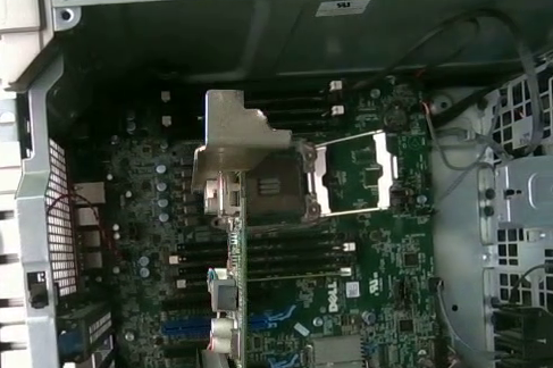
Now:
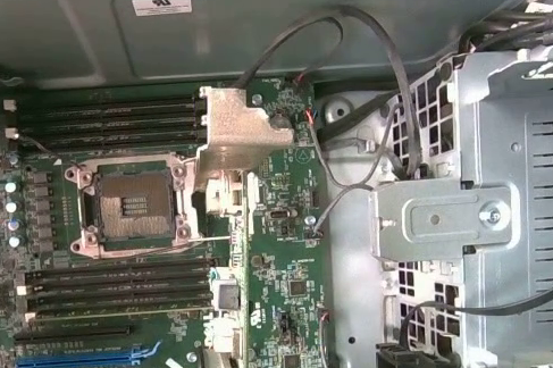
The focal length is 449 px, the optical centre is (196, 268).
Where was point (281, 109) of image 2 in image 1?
[396, 102]
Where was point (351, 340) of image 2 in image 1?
[454, 307]
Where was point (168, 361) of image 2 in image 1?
[296, 326]
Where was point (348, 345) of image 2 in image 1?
[451, 313]
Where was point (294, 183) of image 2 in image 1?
[407, 167]
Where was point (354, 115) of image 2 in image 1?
[456, 107]
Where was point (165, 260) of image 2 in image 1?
[294, 235]
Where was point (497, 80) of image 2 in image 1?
out of view
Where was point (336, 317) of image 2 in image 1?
[441, 287]
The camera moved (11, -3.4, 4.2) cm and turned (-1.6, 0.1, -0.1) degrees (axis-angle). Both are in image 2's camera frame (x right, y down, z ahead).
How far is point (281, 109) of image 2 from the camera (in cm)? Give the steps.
Match in image 1: (396, 102)
Lens distortion: small
With the camera's turn undone = (396, 102) rotated by (1.6, -0.1, 0.1) degrees = (398, 88)
Disparity in x = 398 - 281 = 117 px
Pixels from centre = 398 - 196 = 202 px
Depth = (focal length * move right - pixels from centre * move ahead) / disparity = (449 * 11 - 202 * 4.2) / 117 = (4939 - 848.4) / 117 = 4090.6 / 117 = 35.0 cm
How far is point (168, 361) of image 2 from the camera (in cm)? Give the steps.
Match in image 1: (296, 326)
Lens distortion: small
With the camera's turn undone = (296, 326) rotated by (1.6, -0.1, 0.1) degrees = (295, 313)
Disparity in x = 295 - 168 = 127 px
Pixels from centre = 295 - 196 = 99 px
Depth = (focal length * move right - pixels from centre * move ahead) / disparity = (449 * 11 - 99 * 4.2) / 127 = (4939 - 415.8) / 127 = 4523.2 / 127 = 35.6 cm
